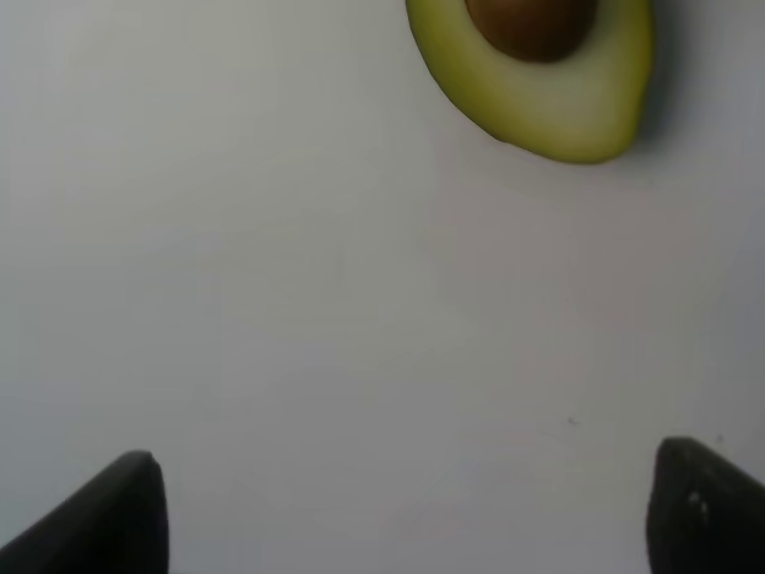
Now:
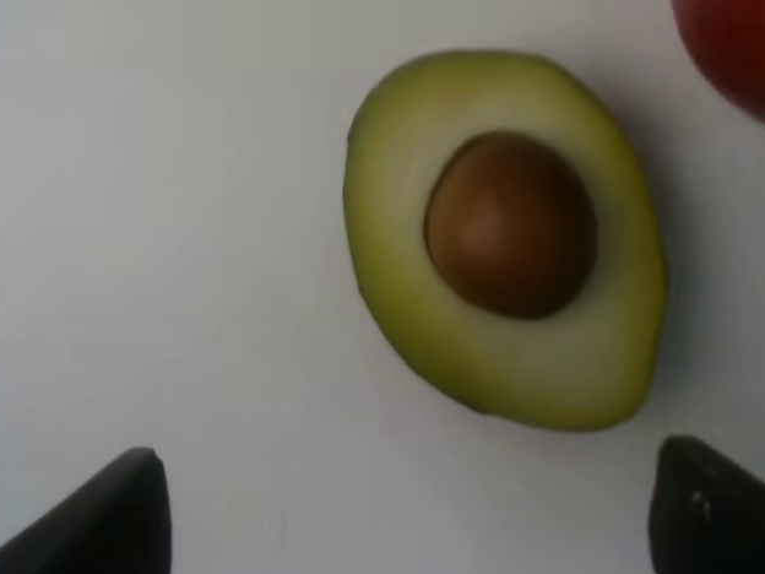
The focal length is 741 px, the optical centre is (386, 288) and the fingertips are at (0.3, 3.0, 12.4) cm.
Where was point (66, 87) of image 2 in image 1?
out of view
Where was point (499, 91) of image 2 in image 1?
out of view
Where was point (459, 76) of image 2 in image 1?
out of view
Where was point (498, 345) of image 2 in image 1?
[516, 85]
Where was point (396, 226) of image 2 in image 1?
out of view
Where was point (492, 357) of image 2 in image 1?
[510, 95]
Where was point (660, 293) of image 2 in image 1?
[647, 52]
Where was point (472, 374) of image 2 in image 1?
[494, 108]
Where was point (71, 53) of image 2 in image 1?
out of view
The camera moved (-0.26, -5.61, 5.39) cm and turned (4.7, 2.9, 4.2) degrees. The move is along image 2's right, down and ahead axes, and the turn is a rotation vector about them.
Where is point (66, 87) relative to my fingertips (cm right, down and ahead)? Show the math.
Match in image 1: out of view, so can't triangulate
Estimated depth: about 20.5 cm
Right of the camera: about -8.7 cm
Down from the camera: about -5.5 cm
From the fingertips = (right, down, depth) - fingertips = (-8.7, -5.5, 20.5) - (0.3, 3.0, 12.4) = (-9.0, -8.5, 8.1) cm
Between the fingers? no
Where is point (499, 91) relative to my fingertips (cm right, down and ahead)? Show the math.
Match in image 1: out of view, so can't triangulate
Estimated depth: about 16.4 cm
Right of the camera = (x - centre x) * depth / focal length = (499 - 386) * 16.4 / 741 = 2.5 cm
Down from the camera = (y - centre y) * depth / focal length = (91 - 288) * 16.4 / 741 = -4.4 cm
From the fingertips = (right, down, depth) - fingertips = (2.5, -4.4, 16.4) - (0.3, 3.0, 12.4) = (2.2, -7.4, 4.0) cm
Between the fingers? no
